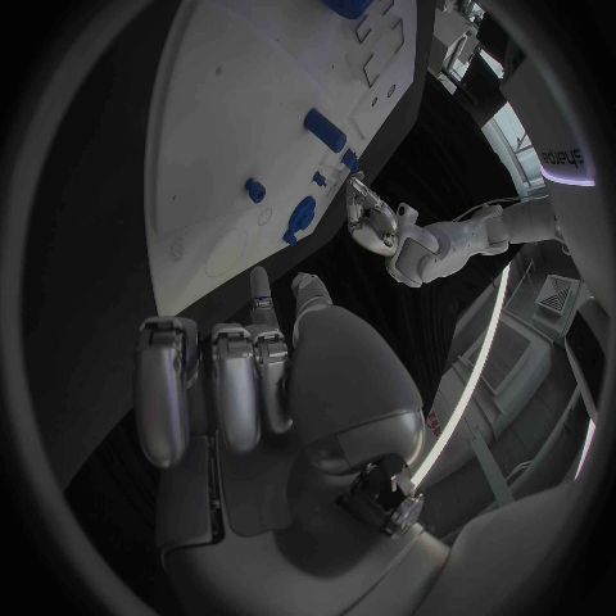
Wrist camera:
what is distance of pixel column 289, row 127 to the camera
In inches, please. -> Roughly 4.4in.
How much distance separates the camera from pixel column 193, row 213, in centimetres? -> Roughly 9.8cm.
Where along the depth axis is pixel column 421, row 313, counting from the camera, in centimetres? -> Roughly 100.4cm.
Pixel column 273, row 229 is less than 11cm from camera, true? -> No.
